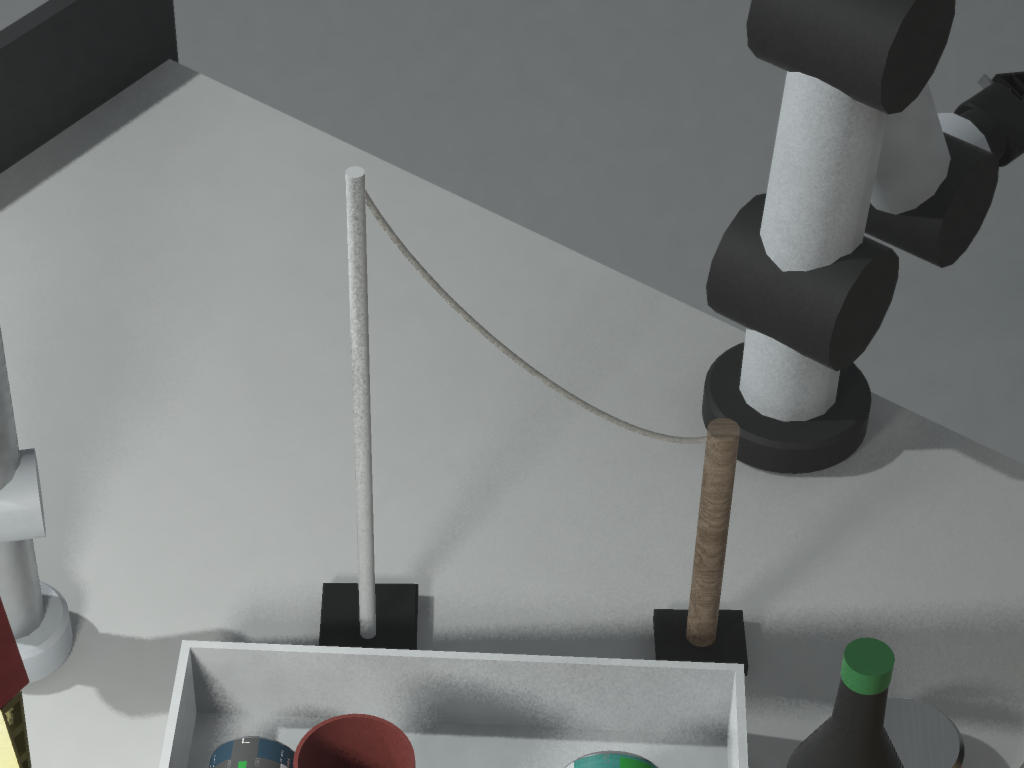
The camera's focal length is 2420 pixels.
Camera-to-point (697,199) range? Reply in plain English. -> 12 feet from the camera.
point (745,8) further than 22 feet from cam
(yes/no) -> No
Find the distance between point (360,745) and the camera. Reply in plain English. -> Point (360,745) sits about 5 feet away.
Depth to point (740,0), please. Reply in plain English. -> Looks like 13 feet.
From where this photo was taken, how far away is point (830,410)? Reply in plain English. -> Close to 6 feet.
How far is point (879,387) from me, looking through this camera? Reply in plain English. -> 11 feet, roughly.
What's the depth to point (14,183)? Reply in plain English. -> Roughly 7 feet from the viewpoint.
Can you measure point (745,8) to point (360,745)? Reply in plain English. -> I get 8 feet.
